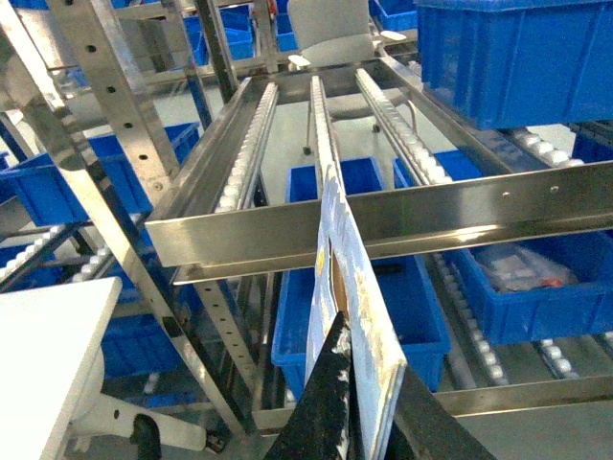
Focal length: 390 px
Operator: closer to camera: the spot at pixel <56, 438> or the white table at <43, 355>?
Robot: spot at pixel <56, 438>
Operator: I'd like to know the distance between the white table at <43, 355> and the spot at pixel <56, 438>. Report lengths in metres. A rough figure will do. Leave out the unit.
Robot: 0.13
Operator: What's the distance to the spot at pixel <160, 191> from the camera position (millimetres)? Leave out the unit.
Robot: 606
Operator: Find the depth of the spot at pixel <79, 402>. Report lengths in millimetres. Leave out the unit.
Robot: 538
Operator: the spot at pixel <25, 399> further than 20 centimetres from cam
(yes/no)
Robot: Yes.
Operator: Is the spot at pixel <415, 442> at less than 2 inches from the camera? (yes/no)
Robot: No.
